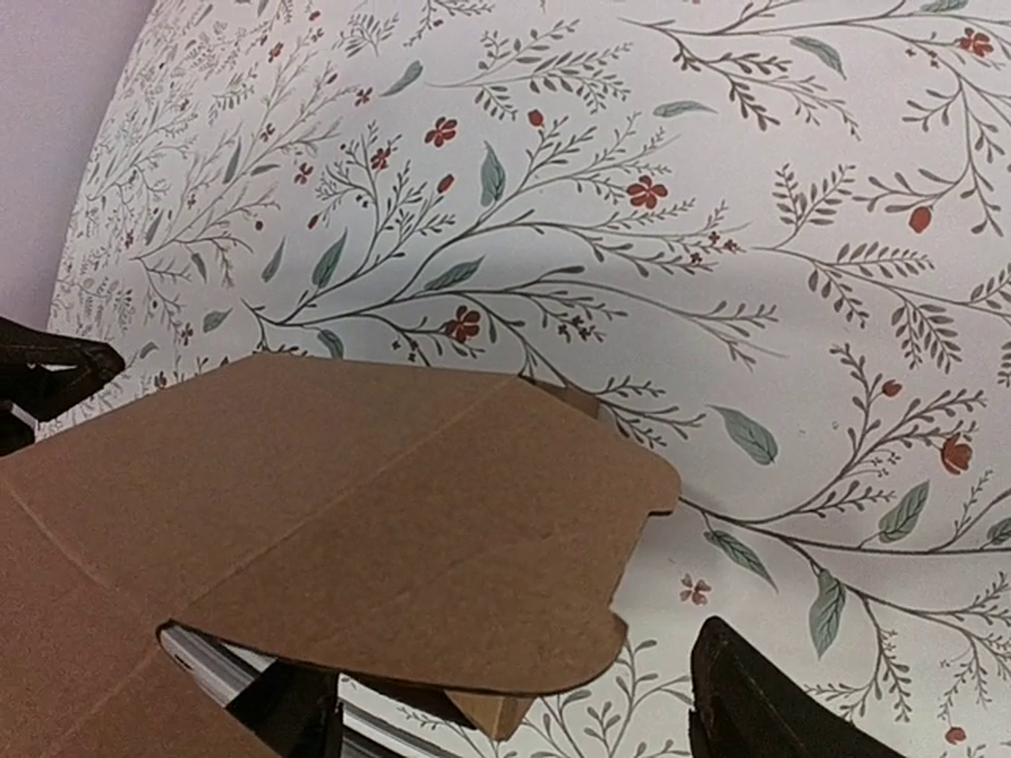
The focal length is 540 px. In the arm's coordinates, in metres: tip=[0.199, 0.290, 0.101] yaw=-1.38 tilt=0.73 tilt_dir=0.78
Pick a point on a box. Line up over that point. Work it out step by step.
Box: pixel (419, 532)
Going straight down, the gripper lands at: (633, 562)
Offset right in the picture ≈ -0.003 m
Offset up in the picture ≈ 0.026 m
Picture right, in the arm's axes = (cos(yaw), sin(yaw)) = (cos(-1.38), sin(-1.38)) = (0.190, -0.982)
Picture up, in the arm's axes = (-sin(yaw), cos(yaw)) = (0.982, 0.190)
Move = offset right × picture right + offset up × picture up = -0.003 × (0.190, -0.982) + 0.026 × (0.982, 0.190) = (0.025, 0.008) m
Goal = tip + move = (0.199, 0.290) + (0.025, 0.008) = (0.224, 0.298) m
Distance to move = √(0.025² + 0.008²) = 0.026 m
Lined up before the move (within 0.02 m)? 0.026 ≥ 0.02, so no
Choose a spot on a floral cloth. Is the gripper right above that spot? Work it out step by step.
Floral cloth: pixel (721, 217)
Going straight down, the gripper lands at: (633, 562)
Offset right in the picture ≈ 0.040 m
Offset up in the picture ≈ 0.118 m
Picture right, in the arm's axes = (cos(yaw), sin(yaw)) = (cos(-1.38), sin(-1.38)) = (0.190, -0.982)
Picture up, in the arm's axes = (-sin(yaw), cos(yaw)) = (0.982, 0.190)
Move = offset right × picture right + offset up × picture up = 0.040 × (0.190, -0.982) + 0.118 × (0.982, 0.190) = (0.123, -0.017) m
Goal = tip + move = (0.199, 0.290) + (0.123, -0.017) = (0.322, 0.273) m
Distance to move = √(0.123² + (-0.017)²) = 0.124 m
Lined up (within 0.02 m)? 0.124 ≥ 0.02, so no
